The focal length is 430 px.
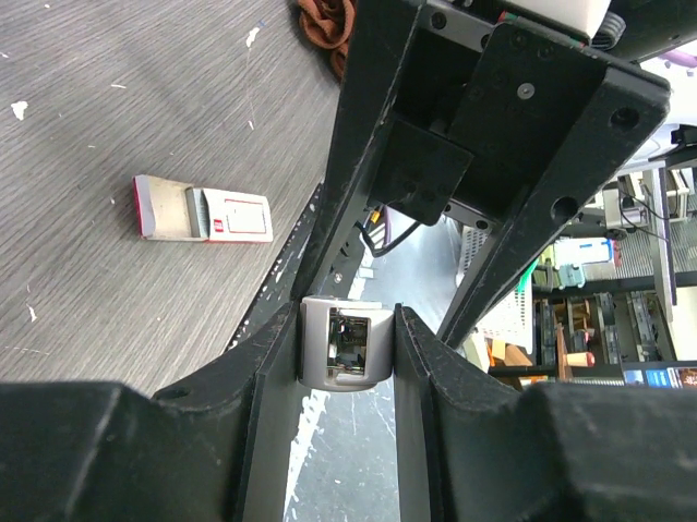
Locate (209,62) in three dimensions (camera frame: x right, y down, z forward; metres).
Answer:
(-0.112, -0.161, 0.345)

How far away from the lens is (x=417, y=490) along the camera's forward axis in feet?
0.268

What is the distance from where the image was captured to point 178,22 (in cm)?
32.1

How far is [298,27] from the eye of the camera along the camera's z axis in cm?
47.3

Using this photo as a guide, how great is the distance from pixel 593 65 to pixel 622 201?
92.8 centimetres

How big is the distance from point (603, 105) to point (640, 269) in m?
4.753

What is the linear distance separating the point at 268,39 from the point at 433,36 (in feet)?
1.026

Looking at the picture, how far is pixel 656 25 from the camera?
0.577ft

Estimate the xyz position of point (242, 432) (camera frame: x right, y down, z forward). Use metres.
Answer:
(-0.017, 0.027, 0.067)

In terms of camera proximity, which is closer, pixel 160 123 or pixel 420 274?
pixel 160 123

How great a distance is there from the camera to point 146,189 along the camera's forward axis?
0.258 m

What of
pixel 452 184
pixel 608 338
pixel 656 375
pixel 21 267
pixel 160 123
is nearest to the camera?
pixel 452 184

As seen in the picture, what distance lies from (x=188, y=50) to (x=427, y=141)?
0.242m

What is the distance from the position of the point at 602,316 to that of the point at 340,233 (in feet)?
14.598

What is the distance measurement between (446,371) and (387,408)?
18.25 inches

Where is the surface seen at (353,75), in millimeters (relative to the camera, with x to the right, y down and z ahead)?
(2, -66, 153)

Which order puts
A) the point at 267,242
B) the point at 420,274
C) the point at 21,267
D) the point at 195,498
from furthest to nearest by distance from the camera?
the point at 420,274 > the point at 267,242 > the point at 21,267 > the point at 195,498

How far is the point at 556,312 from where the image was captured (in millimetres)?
4145

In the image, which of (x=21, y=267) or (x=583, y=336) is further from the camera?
(x=583, y=336)

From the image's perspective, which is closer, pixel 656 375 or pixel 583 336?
pixel 656 375

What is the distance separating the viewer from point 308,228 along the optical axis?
1.429ft

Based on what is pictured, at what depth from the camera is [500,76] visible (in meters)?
0.146

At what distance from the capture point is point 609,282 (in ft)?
13.601
